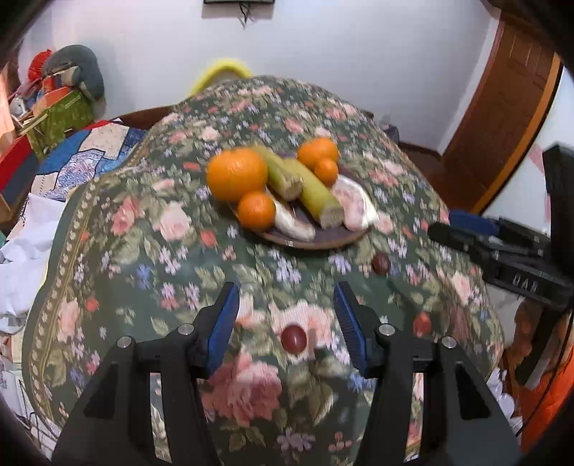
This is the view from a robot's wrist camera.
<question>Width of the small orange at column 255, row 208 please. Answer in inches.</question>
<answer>1.4</answer>
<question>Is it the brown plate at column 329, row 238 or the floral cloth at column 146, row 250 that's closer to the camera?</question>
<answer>floral cloth</answer>
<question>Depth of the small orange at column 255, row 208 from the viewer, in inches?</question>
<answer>7.9</answer>
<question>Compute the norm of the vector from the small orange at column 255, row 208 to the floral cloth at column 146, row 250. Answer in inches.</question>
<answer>4.7</answer>
